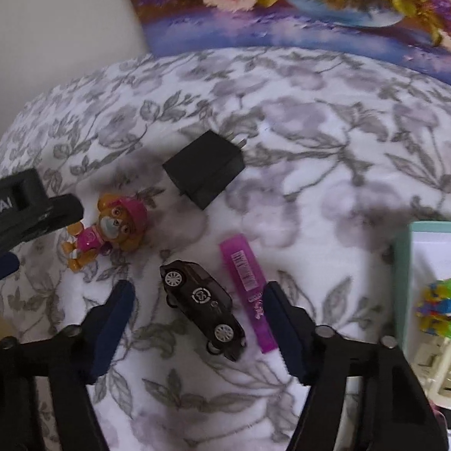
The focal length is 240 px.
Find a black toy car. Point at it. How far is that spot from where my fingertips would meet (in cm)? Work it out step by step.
Where the fingertips would meet: at (197, 286), depth ≈ 12.9 cm
Black toy car: at (202, 309), depth ≈ 12.6 cm
Forward = object depth − fingertip depth = 12.6 − 12.9 = -0.3 cm
Right of the fingertips ≈ 0.3 cm
Down from the fingertips ≈ 1.3 cm
Straight-line distance = √(forward² + right² + down²) = √((-0.3)² + 0.3² + 1.3²) = 1.4 cm
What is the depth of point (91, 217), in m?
0.221
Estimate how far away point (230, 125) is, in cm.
20.1
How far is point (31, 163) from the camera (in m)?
0.323
